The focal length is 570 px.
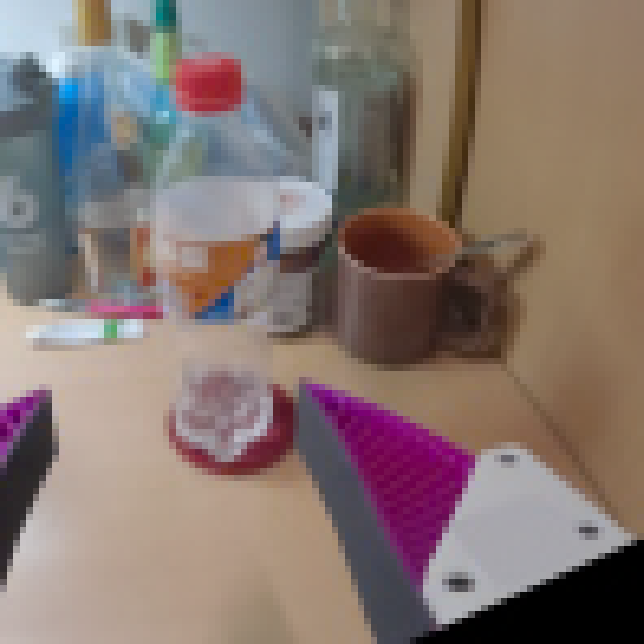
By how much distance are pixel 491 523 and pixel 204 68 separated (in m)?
0.201

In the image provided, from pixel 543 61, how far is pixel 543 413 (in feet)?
0.858

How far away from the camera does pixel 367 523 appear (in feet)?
0.344

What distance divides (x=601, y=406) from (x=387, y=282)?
0.622 ft

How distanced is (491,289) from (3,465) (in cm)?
40.8

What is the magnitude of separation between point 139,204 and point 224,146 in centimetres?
23.8

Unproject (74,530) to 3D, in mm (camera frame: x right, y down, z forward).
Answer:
(-144, 142, 324)

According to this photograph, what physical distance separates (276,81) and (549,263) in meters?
0.488

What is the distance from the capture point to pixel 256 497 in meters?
0.365

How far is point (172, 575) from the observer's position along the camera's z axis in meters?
0.313

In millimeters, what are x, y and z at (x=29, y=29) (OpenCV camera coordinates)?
(-346, -346, 551)

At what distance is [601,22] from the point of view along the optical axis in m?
0.276

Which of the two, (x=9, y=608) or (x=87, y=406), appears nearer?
(x=9, y=608)

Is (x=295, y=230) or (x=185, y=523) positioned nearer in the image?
(x=185, y=523)

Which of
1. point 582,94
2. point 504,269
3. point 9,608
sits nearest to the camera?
point 9,608

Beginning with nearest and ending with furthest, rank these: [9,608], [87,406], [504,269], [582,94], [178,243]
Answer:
[178,243] → [9,608] → [582,94] → [87,406] → [504,269]

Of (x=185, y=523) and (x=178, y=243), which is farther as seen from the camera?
(x=185, y=523)

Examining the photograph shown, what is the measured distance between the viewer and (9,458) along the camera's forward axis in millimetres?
105

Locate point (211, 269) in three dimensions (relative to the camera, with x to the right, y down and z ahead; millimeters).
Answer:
(-49, -23, 249)

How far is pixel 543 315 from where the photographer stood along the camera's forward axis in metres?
0.414

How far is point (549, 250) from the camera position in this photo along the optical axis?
390 millimetres

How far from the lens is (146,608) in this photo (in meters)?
0.292

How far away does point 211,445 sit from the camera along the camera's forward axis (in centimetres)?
34.9
